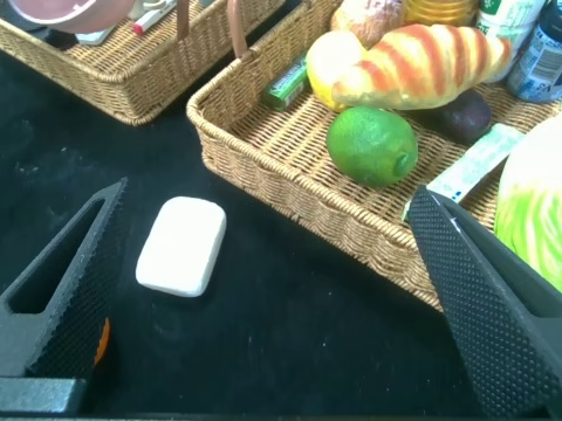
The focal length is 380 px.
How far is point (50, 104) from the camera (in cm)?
47.7
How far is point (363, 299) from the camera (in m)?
0.30
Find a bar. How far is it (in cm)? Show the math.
Location: (183, 244)
Opposite edges: (166, 292), (197, 198)
Size in the image = sqrt((197 - 166)^2 + (292 - 198)^2) = 99 px
Actual size ≈ 8.8 cm
Distance = focal length * actual size / size in the image = 380 * 8.8 / 99 = 33.8 cm
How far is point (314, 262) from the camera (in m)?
0.32
